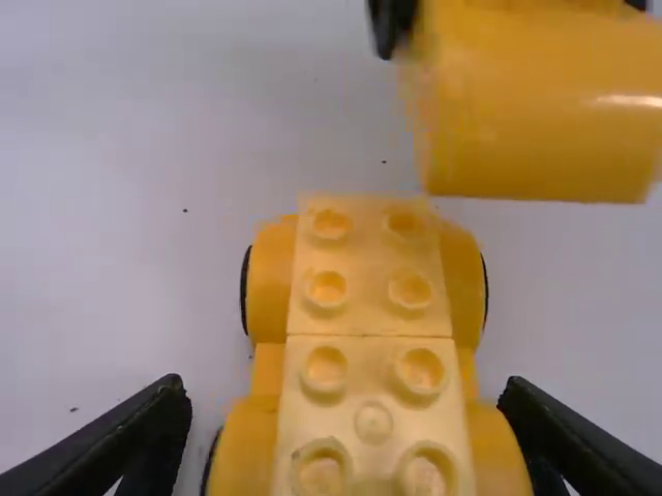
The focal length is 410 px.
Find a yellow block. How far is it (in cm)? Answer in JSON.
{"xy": [373, 417], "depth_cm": 6.8}
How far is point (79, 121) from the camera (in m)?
0.179
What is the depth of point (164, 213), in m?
0.147
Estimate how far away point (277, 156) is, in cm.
16.5
